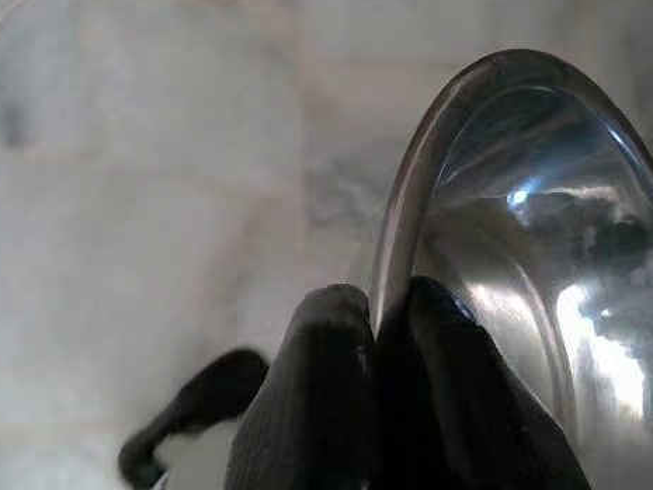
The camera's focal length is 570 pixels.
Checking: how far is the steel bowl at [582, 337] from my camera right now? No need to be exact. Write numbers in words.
one hundred eighty-nine millimetres

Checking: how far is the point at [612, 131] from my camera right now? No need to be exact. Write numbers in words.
one hundred sixty-seven millimetres

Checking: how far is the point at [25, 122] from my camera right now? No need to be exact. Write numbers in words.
five hundred eighty-seven millimetres

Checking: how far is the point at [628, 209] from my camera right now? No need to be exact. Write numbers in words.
one hundred eighty-three millimetres

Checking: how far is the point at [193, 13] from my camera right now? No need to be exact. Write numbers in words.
six hundred forty-six millimetres

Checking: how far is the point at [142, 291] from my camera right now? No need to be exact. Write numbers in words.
six hundred eighteen millimetres

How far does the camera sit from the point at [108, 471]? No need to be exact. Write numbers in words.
five hundred ninety-eight millimetres

